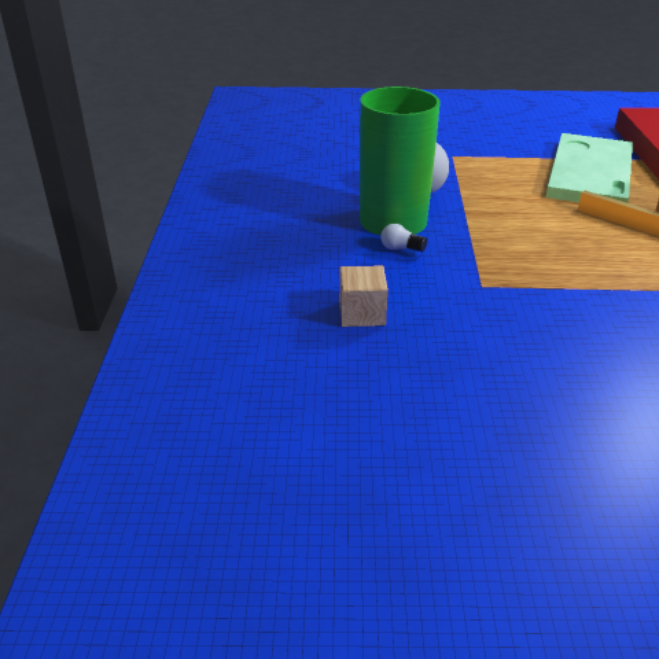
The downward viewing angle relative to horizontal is 37°.
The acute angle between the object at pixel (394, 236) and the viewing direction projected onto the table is 61°.
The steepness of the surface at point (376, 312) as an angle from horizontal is 90°.
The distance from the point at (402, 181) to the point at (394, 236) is 0.058m.
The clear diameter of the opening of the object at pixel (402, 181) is 0.076m.
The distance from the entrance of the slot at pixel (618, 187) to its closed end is 0.008m.
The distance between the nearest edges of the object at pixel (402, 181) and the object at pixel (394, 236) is 0.009m.
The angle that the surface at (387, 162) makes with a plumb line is 1°.
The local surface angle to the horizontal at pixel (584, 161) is 0°.
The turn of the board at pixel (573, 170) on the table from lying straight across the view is 71°.
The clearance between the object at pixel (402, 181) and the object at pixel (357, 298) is 0.125m.
